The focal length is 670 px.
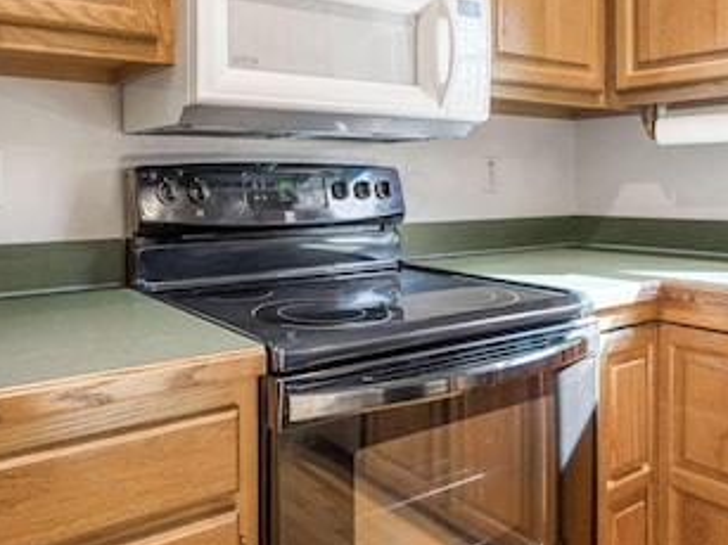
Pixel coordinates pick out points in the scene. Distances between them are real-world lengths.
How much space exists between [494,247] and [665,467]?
787 mm

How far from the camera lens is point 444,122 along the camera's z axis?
1.57 m

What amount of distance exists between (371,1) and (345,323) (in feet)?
2.25

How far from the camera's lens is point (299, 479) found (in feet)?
3.41

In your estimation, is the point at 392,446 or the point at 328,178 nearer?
the point at 392,446

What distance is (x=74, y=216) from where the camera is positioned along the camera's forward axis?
1400 mm

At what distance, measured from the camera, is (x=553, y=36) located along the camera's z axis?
6.09 ft

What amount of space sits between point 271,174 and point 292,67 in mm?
348

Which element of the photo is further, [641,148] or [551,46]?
[641,148]

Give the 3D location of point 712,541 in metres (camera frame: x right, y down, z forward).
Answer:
(0.76, 0.59, 1.71)

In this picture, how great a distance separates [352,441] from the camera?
1092 mm

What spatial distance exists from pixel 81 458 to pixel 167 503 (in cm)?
14

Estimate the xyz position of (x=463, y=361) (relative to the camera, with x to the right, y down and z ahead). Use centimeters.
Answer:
(17, 15, 124)

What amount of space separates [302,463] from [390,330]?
0.26 meters

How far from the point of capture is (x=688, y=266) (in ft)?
6.48

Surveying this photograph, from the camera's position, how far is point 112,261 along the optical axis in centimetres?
144

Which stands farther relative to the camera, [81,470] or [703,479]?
[703,479]

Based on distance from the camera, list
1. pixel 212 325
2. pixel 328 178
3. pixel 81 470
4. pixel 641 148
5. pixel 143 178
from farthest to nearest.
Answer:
pixel 641 148, pixel 328 178, pixel 143 178, pixel 212 325, pixel 81 470

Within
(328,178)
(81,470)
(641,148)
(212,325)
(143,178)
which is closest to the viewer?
(81,470)

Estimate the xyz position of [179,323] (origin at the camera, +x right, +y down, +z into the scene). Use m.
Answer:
(-0.32, 0.08, 1.14)

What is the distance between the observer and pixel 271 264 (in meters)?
1.57

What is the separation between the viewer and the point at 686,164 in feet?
7.26

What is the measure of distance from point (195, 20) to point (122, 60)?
16cm
